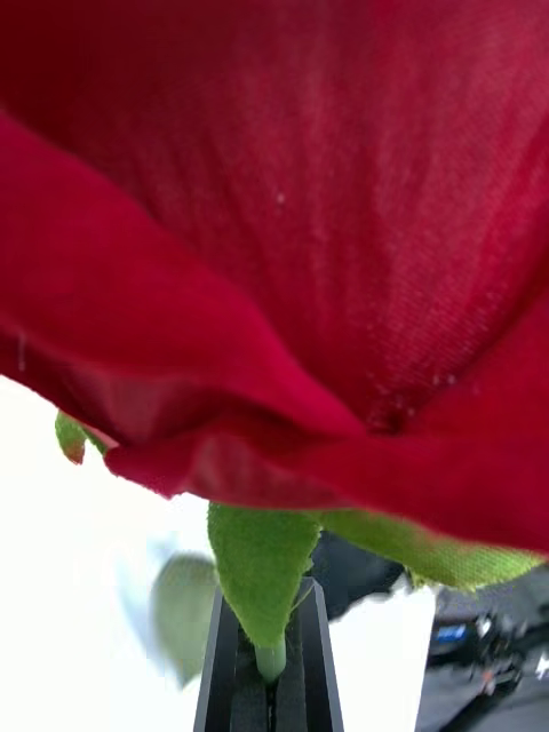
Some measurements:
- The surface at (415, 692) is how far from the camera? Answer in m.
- Roughly 0.658 m.
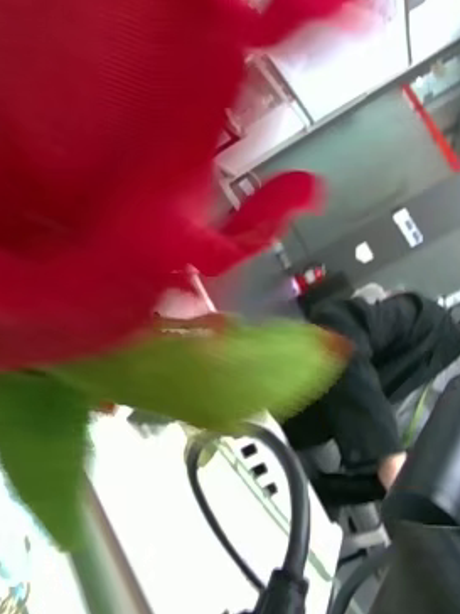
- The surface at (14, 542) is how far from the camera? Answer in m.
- Roughly 0.500 m.
